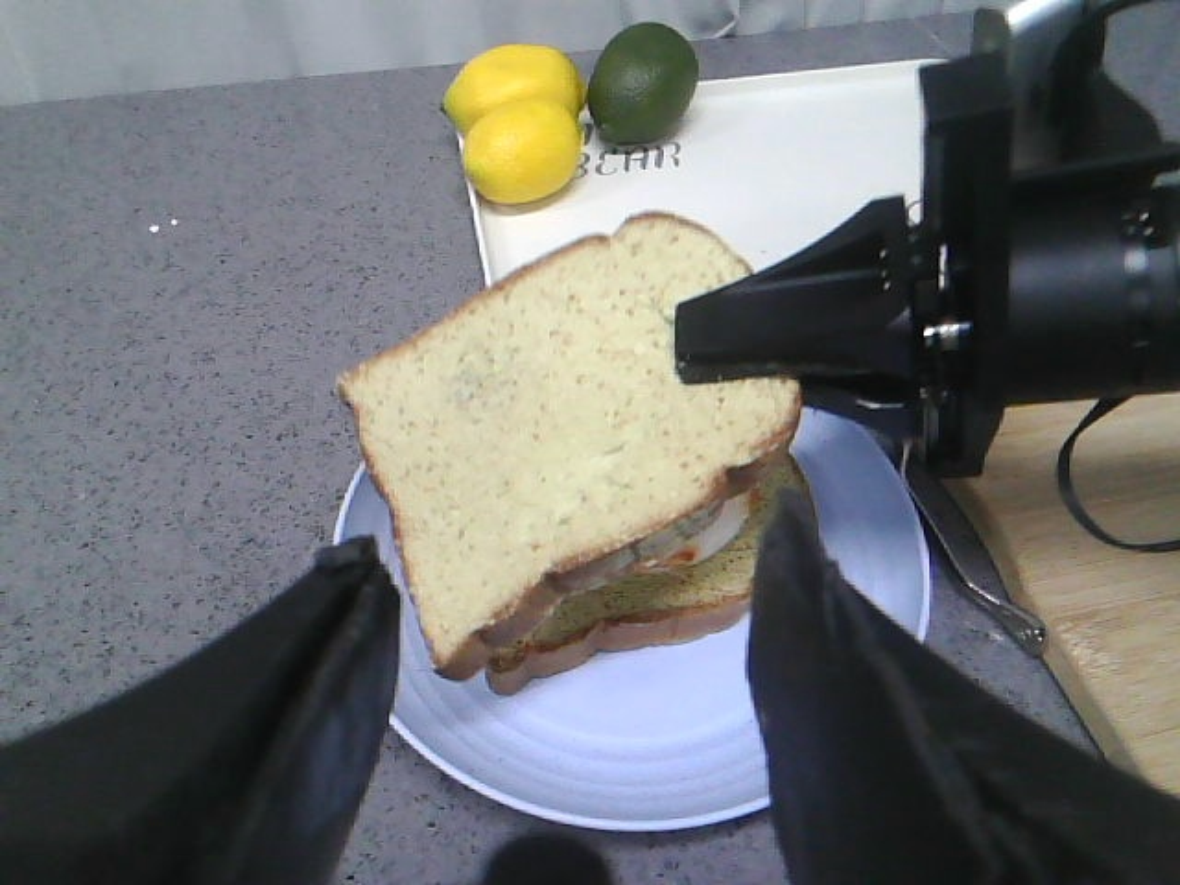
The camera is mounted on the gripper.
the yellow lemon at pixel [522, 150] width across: 68 millimetres
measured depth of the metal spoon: 384 millimetres
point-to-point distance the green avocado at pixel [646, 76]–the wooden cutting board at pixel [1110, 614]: 392 millimetres
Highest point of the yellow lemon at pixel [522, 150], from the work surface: 56 millimetres
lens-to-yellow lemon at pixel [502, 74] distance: 553 millimetres
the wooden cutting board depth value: 333 millimetres
